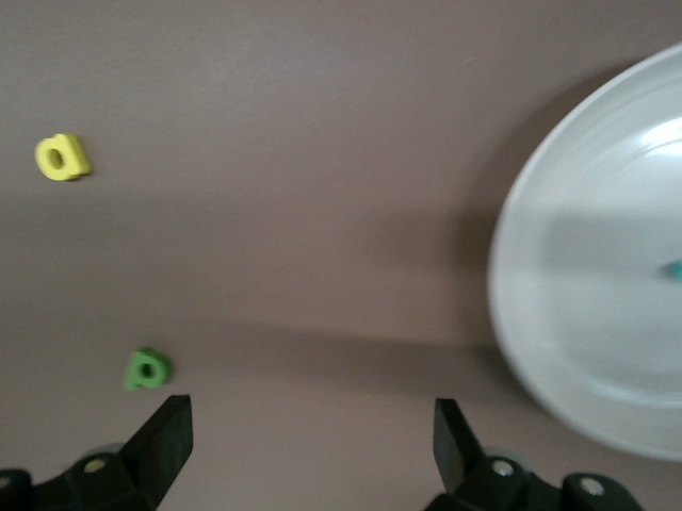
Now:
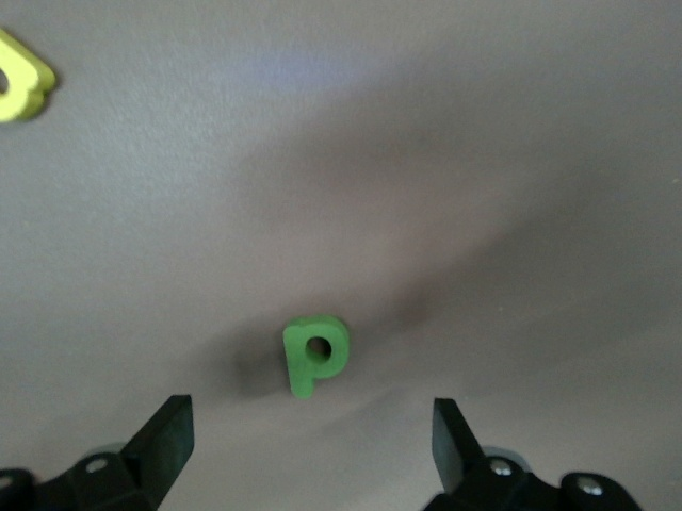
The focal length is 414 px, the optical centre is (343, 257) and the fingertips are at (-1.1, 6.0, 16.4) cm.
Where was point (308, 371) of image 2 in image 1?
[136, 380]
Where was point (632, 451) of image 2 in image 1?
out of view
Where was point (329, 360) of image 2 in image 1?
[150, 378]
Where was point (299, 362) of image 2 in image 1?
[132, 374]
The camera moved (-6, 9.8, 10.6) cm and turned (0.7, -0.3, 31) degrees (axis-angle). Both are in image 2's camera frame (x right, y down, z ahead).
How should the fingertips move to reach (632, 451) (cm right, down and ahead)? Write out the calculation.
In image 1: out of view, so can't triangulate
Depth ≈ 17.9 cm
Right of the camera ≈ 12.7 cm
Down from the camera ≈ 8.5 cm
Offset = (right, down, depth) - fingertips = (12.7, 8.5, 17.9) - (-1.1, 6.0, 16.4) = (13.8, 2.5, 1.5) cm
Would closing now pinch that exact spot? no
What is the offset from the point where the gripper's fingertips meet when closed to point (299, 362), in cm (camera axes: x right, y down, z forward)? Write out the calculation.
In image 1: (132, 374)
Lens distortion: small
Corrected for the turn = (132, 374) rotated by (-0.7, 0.3, -31) degrees = (225, 471)
Disparity in y = 471 - 362 = 109 px
Pixels from centre = 471 - 257 = 214 px
Depth = (focal length · move down - pixels from centre · move ahead) / disparity = (414 · 9.8 - 214 · 10.6) / 109 = (4057.2 - 2268.4) / 109 = 1788.8 / 109 = 16.4 cm
Right of the camera = (x - centre x) · depth / focal length = (299 - 343) · 16.4 / 414 = -1.7 cm
Down from the camera = (y - centre y) · depth / focal length = (362 - 257) · 16.4 / 414 = 4.2 cm
Offset = (right, down, depth) - fingertips = (-1.7, 4.2, 16.4) - (-1.1, 6.0, 16.4) = (-0.6, -1.8, 0.0) cm
Would closing now pinch that exact spot? maybe
